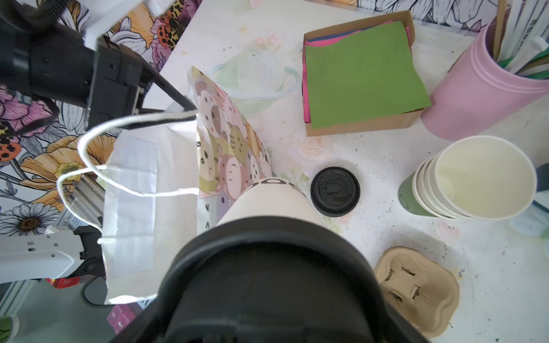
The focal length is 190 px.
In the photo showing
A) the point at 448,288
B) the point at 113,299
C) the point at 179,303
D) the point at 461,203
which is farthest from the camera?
the point at 448,288

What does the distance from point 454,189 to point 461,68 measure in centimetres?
18.4

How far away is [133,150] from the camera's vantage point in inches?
9.23

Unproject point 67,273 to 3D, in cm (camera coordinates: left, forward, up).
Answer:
(33.5, 31.8, -14.2)

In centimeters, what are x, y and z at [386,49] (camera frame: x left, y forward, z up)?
(-23.2, 38.0, 24.6)

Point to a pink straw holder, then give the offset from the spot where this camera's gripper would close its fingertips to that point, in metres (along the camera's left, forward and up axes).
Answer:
(475, 98), offset (-0.291, 0.176, 0.161)

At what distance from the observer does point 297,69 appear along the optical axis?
47.8 centimetres

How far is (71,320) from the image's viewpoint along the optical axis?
20.02 inches

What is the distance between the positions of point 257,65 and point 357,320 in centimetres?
56.4

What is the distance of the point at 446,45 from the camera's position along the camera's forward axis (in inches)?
15.71

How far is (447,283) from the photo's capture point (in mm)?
280

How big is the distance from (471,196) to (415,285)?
184mm

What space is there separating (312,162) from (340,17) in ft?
1.18

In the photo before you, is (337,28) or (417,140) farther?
(337,28)

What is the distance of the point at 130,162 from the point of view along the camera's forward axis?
23.0cm

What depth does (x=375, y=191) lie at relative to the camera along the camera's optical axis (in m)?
0.38

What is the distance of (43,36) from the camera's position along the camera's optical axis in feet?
0.46

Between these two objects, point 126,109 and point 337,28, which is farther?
point 337,28

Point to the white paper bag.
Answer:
[133, 193]
